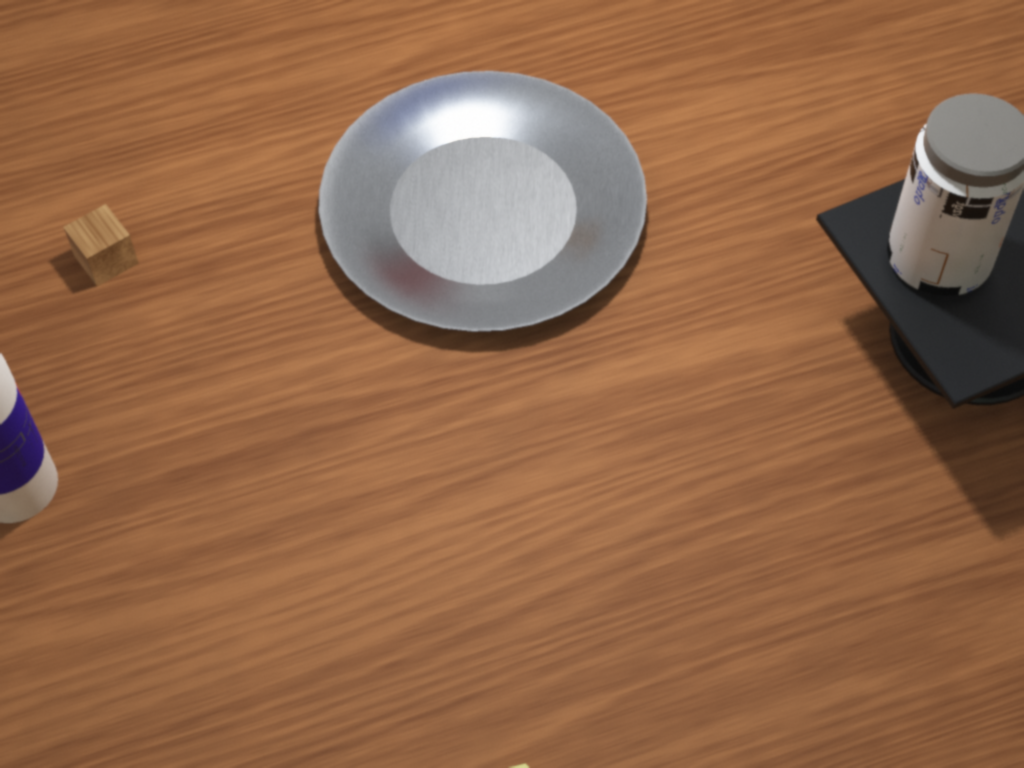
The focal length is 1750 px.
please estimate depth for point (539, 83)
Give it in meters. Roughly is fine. 1.4 m
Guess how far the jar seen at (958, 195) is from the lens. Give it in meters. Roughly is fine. 1.1 m
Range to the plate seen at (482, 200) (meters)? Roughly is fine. 1.3 m
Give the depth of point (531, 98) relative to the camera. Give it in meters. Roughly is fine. 1.4 m
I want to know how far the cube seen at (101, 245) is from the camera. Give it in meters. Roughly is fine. 1.3 m
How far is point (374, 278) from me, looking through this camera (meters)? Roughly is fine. 1.3 m
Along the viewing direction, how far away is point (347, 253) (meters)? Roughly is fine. 1.3 m
